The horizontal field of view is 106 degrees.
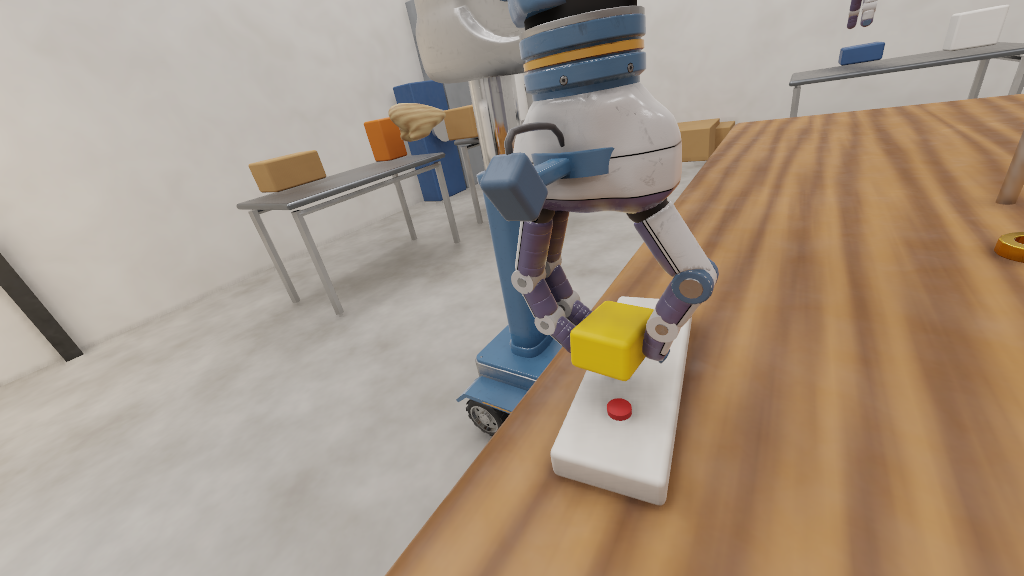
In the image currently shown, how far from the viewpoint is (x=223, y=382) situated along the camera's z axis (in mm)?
2019

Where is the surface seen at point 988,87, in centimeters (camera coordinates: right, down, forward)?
(442.7, -186.3, 360.6)

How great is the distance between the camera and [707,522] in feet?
0.684

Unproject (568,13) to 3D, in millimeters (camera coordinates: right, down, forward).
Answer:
(24, -116, 164)

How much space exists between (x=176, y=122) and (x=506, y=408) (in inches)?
138.51

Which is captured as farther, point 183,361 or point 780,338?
point 183,361

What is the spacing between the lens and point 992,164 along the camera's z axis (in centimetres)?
58.3

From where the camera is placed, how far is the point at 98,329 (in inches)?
108.68

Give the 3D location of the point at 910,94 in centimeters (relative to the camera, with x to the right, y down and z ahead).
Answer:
(399.1, -193.8, 388.7)

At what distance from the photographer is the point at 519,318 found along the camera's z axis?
124.9 cm

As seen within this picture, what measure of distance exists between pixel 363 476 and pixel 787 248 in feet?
4.562

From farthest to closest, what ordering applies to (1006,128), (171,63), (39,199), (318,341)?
(171,63) → (39,199) → (318,341) → (1006,128)

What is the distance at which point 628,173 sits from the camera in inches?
7.20

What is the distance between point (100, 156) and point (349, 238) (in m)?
1.855

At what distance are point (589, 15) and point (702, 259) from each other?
12.6cm

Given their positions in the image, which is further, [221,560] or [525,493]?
[221,560]

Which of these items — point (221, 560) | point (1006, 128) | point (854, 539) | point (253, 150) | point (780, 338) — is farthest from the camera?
point (253, 150)

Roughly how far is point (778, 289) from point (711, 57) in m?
5.437

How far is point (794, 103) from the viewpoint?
312.5 cm

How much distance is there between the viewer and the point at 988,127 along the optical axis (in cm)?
75.2

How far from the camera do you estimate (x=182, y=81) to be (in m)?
2.981

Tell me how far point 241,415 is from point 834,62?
5931 millimetres

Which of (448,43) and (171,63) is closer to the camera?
(448,43)
